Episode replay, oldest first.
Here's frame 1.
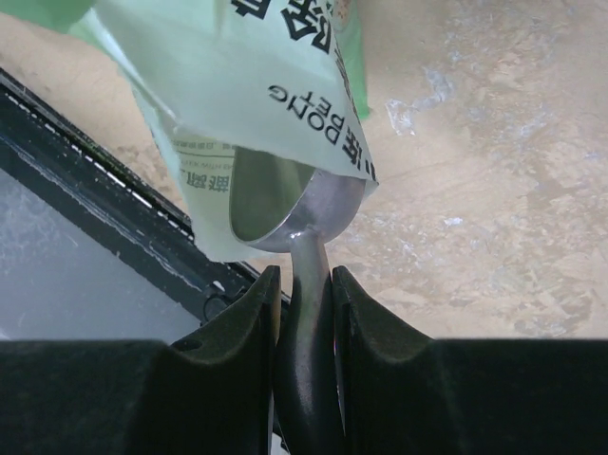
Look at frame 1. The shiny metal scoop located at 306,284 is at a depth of 13.0 cm.
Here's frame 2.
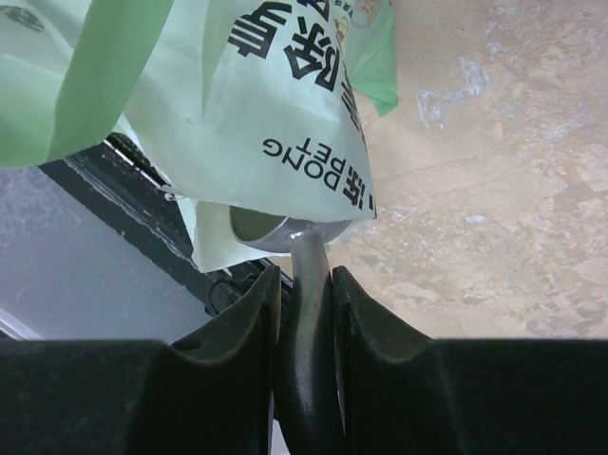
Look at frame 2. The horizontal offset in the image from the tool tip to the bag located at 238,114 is 2.3 cm left.
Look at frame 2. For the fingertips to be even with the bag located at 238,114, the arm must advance 2.7 cm.
